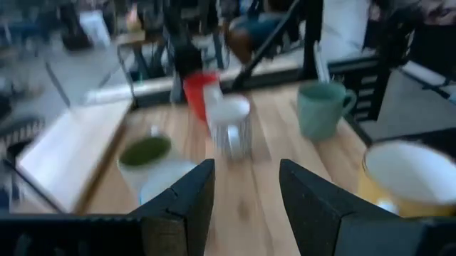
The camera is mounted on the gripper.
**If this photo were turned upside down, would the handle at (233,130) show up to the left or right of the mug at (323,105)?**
right

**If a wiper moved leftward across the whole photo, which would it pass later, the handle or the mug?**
the handle

